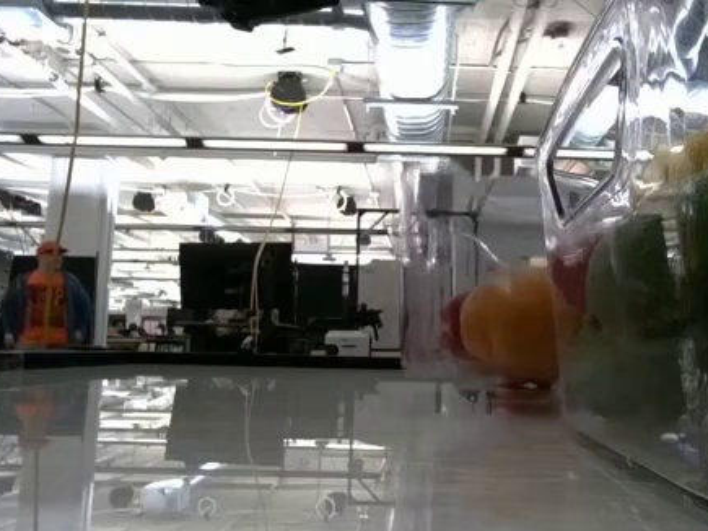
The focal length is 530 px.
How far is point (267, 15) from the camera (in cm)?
43.3
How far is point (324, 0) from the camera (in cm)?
43.1
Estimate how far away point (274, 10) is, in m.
0.432
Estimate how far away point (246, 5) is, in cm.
43.4
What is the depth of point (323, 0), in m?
0.431
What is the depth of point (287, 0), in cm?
43.0
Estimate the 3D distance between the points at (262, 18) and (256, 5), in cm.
1.1
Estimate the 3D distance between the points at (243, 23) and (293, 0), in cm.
5.3
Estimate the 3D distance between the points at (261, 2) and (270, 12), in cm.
1.0
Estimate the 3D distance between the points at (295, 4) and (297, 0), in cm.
0.3
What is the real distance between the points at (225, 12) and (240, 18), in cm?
1.2
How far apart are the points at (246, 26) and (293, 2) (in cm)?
5.8
